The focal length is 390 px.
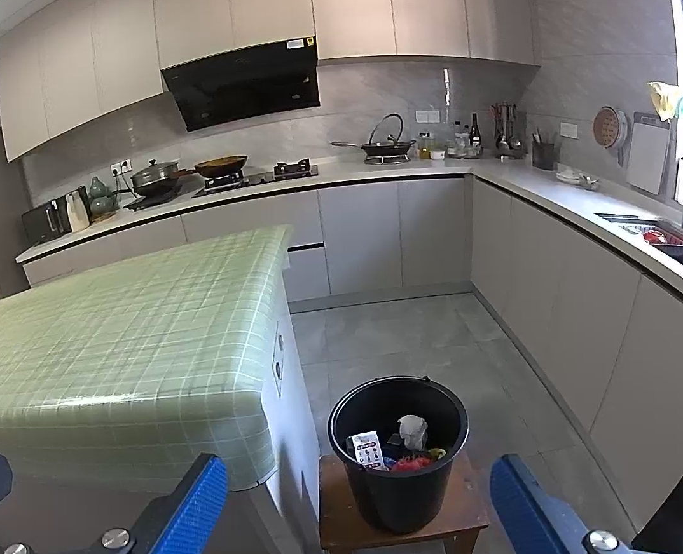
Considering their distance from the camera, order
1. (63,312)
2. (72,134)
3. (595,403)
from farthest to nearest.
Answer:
(72,134) → (595,403) → (63,312)

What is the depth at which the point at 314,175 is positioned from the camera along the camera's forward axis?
6.802ft

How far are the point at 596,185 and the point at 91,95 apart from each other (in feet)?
9.028

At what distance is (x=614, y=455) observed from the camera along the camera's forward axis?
0.975 metres

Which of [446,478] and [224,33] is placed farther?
[224,33]

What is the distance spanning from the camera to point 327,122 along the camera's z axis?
2.382 m

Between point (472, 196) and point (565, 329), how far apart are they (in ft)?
3.315

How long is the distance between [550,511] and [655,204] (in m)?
1.765

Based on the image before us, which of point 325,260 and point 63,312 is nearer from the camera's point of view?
point 63,312

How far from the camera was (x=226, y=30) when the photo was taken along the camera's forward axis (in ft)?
5.886

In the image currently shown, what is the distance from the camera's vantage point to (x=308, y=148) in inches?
96.26

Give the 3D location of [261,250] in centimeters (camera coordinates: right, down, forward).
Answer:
(-18.1, -6.3, 87.2)

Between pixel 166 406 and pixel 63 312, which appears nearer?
pixel 166 406

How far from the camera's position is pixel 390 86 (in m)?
2.306

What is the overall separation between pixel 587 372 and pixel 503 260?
30.39 inches

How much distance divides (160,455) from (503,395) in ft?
4.755

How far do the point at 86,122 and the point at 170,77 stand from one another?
0.625 m

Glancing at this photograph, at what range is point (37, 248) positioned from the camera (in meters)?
2.018

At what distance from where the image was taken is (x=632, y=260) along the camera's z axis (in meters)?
0.909

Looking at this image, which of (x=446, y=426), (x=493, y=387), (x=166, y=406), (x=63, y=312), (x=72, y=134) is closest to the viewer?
(x=166, y=406)

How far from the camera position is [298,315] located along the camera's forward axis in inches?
91.49

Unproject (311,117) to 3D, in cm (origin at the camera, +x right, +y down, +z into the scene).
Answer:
(-19.6, -103.7, 236.4)

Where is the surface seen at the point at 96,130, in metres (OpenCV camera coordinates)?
(-1.686, -1.113, 2.212)
